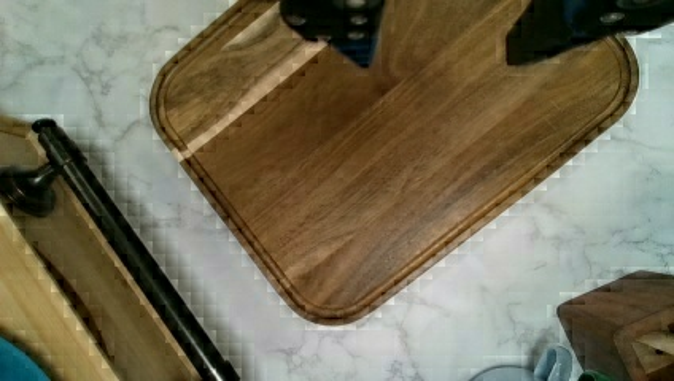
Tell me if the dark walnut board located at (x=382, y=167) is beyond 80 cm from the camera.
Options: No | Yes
No
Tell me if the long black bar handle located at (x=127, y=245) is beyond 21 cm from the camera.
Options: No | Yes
Yes
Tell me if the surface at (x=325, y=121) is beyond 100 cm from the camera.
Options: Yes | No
No
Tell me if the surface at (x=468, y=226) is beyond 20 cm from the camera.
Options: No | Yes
Yes
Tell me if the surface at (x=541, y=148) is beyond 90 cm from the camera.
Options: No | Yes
No
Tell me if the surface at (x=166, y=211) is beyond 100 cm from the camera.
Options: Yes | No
No
